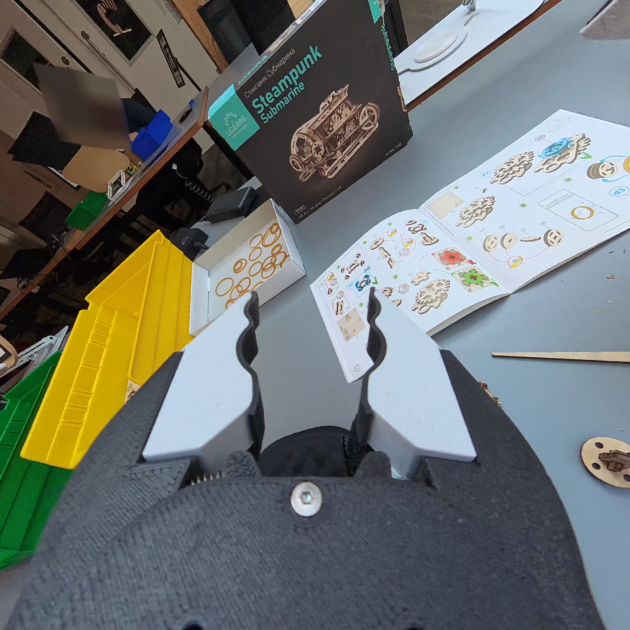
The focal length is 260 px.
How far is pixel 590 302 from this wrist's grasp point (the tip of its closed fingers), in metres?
0.192

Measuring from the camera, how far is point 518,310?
0.663 ft

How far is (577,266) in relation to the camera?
19.5cm

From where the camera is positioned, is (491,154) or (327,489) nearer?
(327,489)

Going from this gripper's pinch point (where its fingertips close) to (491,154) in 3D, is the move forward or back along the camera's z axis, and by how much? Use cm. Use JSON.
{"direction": "forward", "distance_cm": 12.6}

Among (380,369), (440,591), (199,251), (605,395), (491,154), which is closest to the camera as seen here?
(440,591)

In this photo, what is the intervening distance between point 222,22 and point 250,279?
2275 millimetres

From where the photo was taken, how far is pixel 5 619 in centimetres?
37.2

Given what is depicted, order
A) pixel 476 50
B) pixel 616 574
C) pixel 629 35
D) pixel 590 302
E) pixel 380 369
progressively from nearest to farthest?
1. pixel 380 369
2. pixel 629 35
3. pixel 616 574
4. pixel 590 302
5. pixel 476 50

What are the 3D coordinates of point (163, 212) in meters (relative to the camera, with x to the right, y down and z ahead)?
(-1.328, -0.904, 2.324)

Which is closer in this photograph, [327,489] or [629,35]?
[327,489]

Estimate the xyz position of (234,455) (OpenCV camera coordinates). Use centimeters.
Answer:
(-1.8, 3.2, 6.0)

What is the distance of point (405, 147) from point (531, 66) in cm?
14.9

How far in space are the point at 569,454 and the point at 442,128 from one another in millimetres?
368

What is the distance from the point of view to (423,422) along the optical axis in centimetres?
6.8

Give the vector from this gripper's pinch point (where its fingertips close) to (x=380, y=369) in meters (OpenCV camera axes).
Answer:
(0.021, 0.032, -0.069)

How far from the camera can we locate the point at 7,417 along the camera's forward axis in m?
0.529

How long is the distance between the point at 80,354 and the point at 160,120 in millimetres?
1964

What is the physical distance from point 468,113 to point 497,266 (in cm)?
23.4

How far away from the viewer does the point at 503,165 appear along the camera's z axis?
264mm

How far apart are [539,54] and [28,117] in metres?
5.608

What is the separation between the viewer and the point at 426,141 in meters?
0.343

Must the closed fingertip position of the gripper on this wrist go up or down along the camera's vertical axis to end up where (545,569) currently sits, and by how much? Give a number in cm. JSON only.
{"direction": "down", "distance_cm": 5.7}

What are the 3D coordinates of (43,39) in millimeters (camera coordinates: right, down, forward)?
(-3039, -3079, 2958)

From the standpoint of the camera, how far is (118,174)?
1729 mm

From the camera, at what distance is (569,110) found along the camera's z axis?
0.830 feet

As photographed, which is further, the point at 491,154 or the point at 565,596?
the point at 491,154
